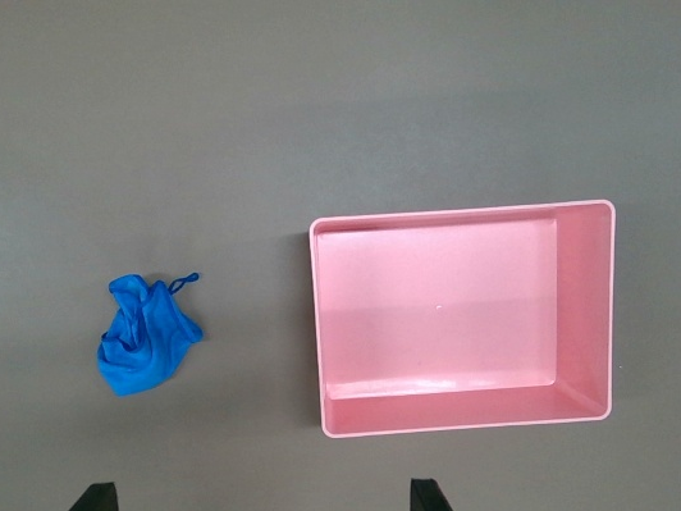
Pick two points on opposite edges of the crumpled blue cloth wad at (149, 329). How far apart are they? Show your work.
True size: about 12.9 cm
Edge pixels: (149, 284), (151, 388)
Apparent size = sqrt((151 - 149)^2 + (388 - 284)^2) = 104 px
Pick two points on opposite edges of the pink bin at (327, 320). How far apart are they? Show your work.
True size: about 33.1 cm
Edge pixels: (316, 328), (613, 309)
Apparent size = sqrt((613 - 316)^2 + (328 - 309)^2) = 298 px
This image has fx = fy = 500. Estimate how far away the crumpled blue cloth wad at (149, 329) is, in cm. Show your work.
Distance = focal length * true size / apparent size = 500 * 12.9 / 104 = 62.0 cm
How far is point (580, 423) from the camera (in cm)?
63.6
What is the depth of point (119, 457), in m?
0.652
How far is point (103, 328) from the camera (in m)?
0.629
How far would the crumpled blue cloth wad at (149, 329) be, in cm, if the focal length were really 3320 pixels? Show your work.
Distance = focal length * true size / apparent size = 3320 * 12.9 / 104 = 411.8 cm
